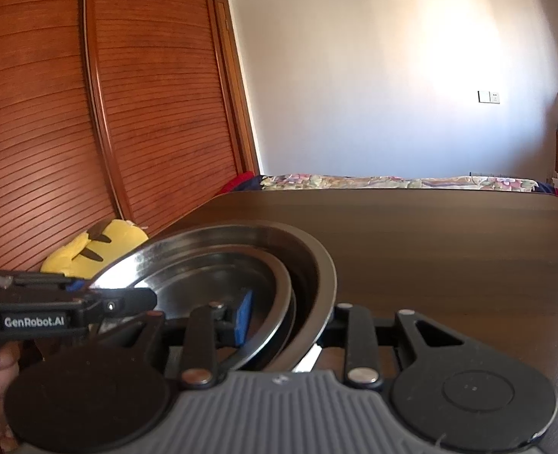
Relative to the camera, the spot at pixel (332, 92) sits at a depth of 1935 millimetres.
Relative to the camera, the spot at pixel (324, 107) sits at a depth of 2017 millimetres.
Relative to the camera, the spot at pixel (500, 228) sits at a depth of 270 millimetres.
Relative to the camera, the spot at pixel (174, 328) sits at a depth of 88 millimetres.
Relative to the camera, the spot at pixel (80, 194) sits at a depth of 751 millimetres.
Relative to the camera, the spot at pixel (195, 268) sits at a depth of 201 millimetres.
